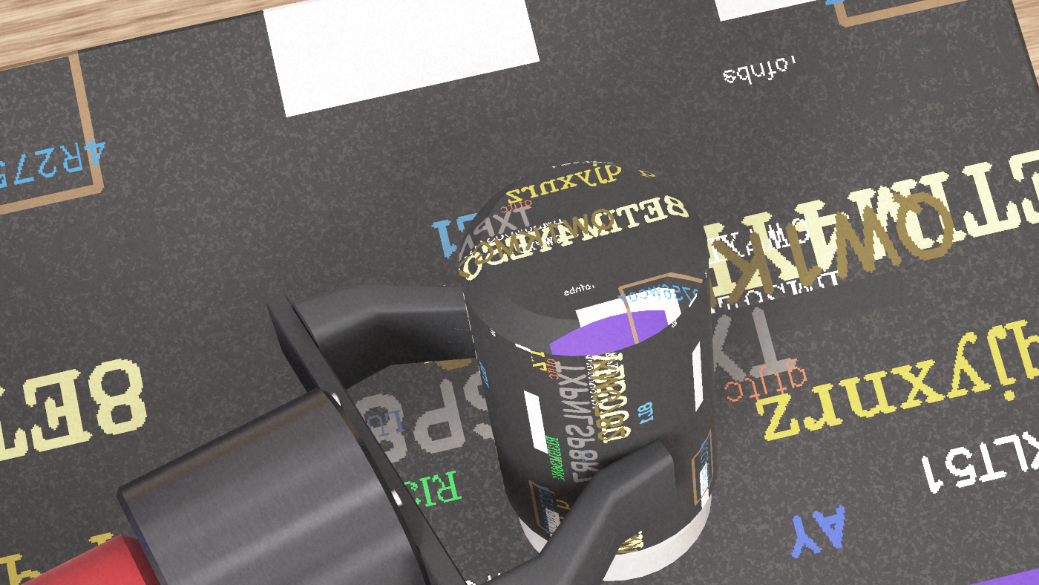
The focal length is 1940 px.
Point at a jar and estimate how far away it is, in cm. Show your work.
Pixel: (594, 344)
Endpoints: (484, 394), (712, 348)
Size in the image = sqrt((712 - 484)**2 + (394 - 348)**2) = 233 px
True size ~ 5.8 cm
Depth = focal length * true size / size in the image = 1940 * 5.8 / 233 = 48.3 cm
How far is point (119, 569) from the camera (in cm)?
46.3
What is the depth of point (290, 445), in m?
0.467
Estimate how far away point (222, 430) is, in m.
0.612
